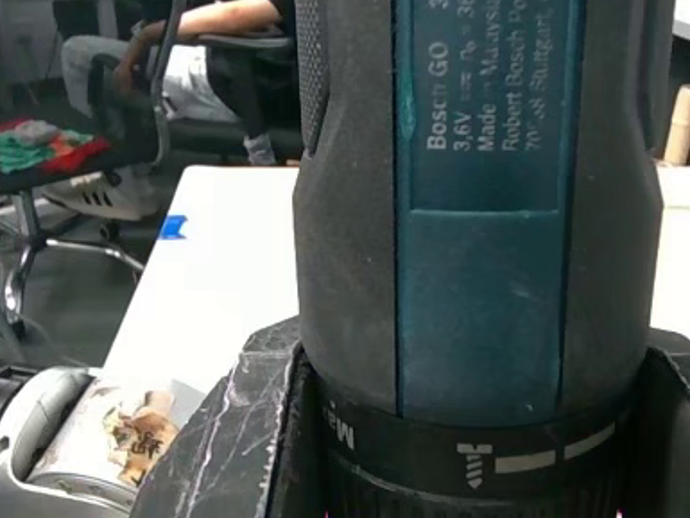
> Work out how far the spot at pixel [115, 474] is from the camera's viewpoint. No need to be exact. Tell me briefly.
Close to 21 centimetres.
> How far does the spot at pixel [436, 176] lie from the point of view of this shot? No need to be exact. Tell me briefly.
Estimated at 6 centimetres.
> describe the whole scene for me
A dark grey and teal Bosch power tool is held upright up close, between black gripper fingers. Behind it is a white table with a small piece of blue tape. Further back, someone is sitting on an office chair, and another chair has colorful cloths on it.
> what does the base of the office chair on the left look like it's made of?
Shiny metal, probably chromed
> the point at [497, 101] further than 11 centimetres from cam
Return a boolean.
False
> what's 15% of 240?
36
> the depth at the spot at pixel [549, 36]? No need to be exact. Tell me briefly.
Roughly 6 centimetres from the viewpoint.
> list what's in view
A Bosch tool, black gripper fingers, a white table, blue tape, office chairs, colored cloths, a seated person and a worn whitish cylinder at lower left.
